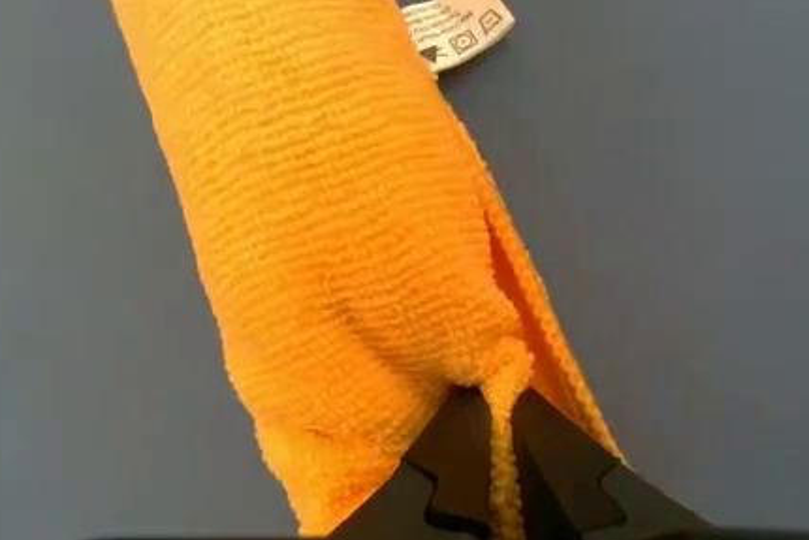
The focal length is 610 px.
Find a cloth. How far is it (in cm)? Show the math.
Position in the image: (379, 303)
Edges: (223, 336), (505, 207)
Size in the image = √((505 − 223)² + (336 − 207)²) = 310 px
Actual size ≈ 5.6 cm
Distance = focal length × actual size / size in the image = 610 × 5.6 / 310 = 11.0 cm
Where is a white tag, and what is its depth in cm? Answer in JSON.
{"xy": [458, 23], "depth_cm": 14.4}
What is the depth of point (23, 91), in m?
0.176
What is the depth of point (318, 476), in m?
0.103
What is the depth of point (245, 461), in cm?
12.7
